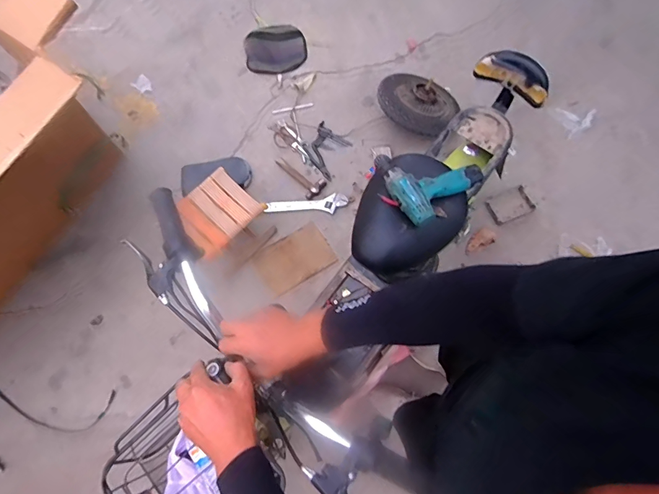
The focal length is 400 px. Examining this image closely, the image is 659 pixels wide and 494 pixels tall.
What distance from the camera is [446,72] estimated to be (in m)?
1.847

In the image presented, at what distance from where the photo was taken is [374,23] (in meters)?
1.818

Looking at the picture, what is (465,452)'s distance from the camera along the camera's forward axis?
1.316 feet

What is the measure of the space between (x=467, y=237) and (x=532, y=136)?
1.958 ft

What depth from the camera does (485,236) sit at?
5.085 feet

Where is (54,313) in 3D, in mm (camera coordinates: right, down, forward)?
(-1044, 252, 1524)

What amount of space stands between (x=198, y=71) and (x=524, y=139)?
148.5 centimetres

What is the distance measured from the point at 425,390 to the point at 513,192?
0.835 m

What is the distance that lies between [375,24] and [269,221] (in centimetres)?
103.4

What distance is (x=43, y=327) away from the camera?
4.952 feet

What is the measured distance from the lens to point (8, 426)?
1.411 meters

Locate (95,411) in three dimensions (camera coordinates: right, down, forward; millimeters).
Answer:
(-832, 587, 1430)

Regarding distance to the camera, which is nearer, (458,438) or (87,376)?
(458,438)

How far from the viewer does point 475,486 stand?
380mm

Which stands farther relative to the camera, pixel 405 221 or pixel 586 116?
pixel 586 116

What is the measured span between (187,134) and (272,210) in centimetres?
50.1

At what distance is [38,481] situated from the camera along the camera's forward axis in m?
1.362

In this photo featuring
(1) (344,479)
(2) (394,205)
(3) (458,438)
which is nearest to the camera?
(3) (458,438)

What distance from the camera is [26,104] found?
1.131m

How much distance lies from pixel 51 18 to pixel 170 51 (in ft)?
2.422

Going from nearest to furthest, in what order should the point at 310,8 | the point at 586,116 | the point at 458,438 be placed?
1. the point at 458,438
2. the point at 586,116
3. the point at 310,8

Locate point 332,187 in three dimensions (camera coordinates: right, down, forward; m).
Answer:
(0.014, -0.246, 1.657)

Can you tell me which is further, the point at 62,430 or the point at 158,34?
the point at 158,34
